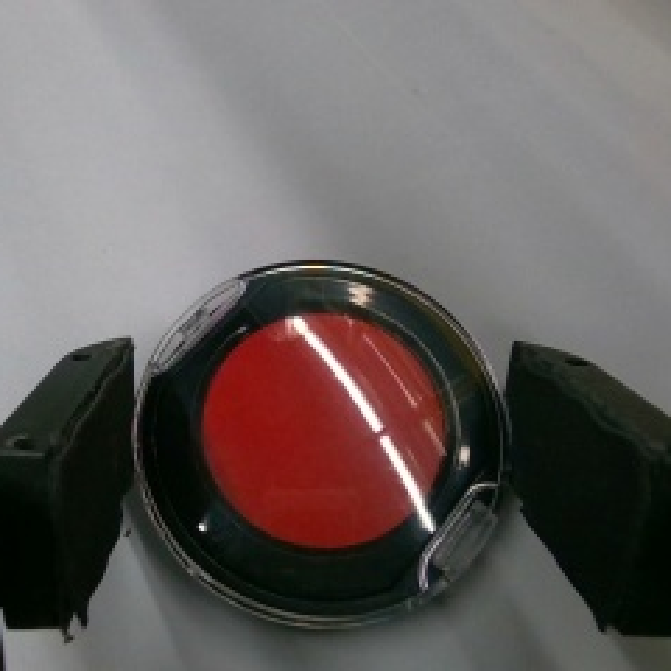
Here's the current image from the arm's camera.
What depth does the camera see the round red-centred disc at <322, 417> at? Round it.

Approx. 3 in.

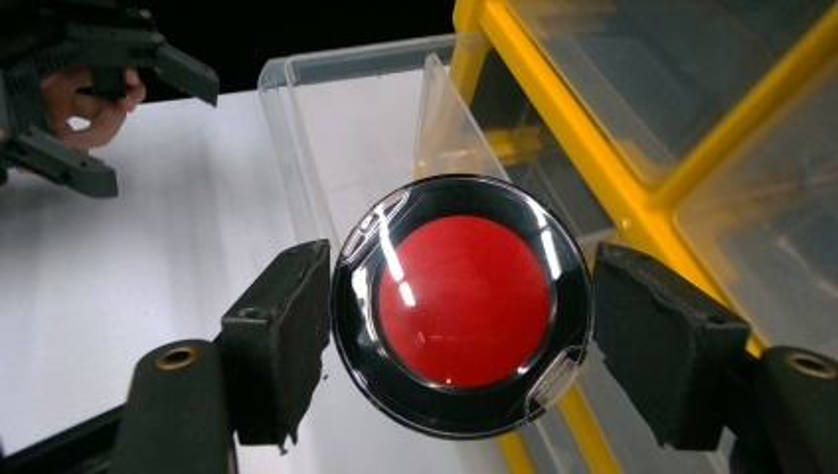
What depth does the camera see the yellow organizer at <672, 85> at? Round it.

Approx. 5 in.

